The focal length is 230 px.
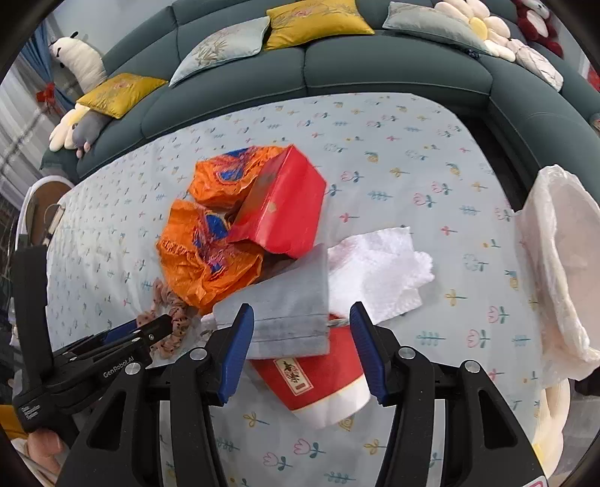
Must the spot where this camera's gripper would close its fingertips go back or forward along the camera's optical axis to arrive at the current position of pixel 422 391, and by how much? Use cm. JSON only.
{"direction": "back", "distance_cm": 7.3}

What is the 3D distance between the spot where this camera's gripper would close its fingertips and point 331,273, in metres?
0.045

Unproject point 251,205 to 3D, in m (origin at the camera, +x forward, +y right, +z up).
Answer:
(0.182, -0.040, 0.038)

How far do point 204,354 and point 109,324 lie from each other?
0.861 feet

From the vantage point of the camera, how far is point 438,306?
0.160 m

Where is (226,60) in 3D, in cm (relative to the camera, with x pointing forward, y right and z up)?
(63.8, -29.2, 74.4)

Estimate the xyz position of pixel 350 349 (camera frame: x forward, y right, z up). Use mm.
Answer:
(134, 31, -61)

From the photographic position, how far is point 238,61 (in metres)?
0.635

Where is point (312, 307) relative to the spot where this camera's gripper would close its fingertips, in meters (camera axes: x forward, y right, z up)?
(0.002, 0.005, 0.005)

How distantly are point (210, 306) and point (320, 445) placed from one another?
140 mm

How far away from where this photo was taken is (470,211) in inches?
7.37

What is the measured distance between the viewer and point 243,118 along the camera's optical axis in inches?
13.34

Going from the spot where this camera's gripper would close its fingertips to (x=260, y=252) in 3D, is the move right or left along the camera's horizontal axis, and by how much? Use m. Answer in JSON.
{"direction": "left", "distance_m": 0.031}

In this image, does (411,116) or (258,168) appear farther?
(411,116)

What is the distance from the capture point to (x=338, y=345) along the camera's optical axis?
13.5 cm

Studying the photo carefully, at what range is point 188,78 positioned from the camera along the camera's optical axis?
687 millimetres

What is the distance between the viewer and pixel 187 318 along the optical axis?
19.5 cm

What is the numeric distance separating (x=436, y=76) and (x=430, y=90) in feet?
0.203

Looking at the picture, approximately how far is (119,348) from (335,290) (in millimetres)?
150

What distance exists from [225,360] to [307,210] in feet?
0.481

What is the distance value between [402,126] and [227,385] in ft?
1.075

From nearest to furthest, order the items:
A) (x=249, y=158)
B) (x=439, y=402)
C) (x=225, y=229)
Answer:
(x=439, y=402) → (x=225, y=229) → (x=249, y=158)

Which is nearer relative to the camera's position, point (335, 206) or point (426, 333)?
point (426, 333)

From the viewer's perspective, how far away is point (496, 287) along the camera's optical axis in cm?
15.1

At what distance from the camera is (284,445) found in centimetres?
13.5

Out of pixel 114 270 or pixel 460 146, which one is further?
pixel 114 270

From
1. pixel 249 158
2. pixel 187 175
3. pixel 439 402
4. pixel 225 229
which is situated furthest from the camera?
pixel 187 175
